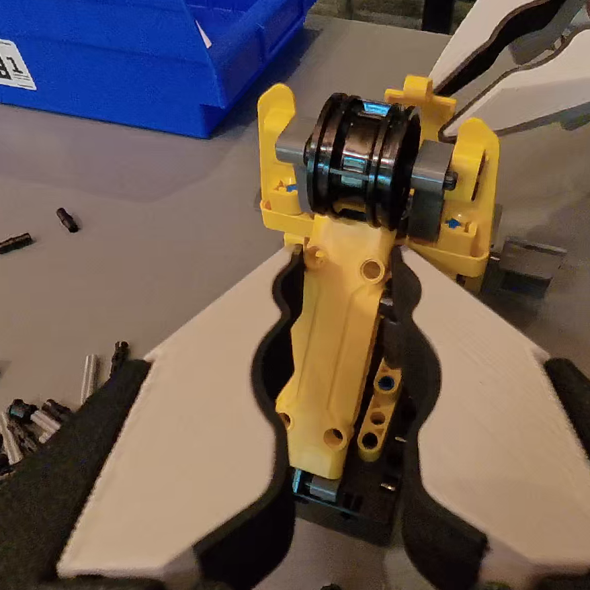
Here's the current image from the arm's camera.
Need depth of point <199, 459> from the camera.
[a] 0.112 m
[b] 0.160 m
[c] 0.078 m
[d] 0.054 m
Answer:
c
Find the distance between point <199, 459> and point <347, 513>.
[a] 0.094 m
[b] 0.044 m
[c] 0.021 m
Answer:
a
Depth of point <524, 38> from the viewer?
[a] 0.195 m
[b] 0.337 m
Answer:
a
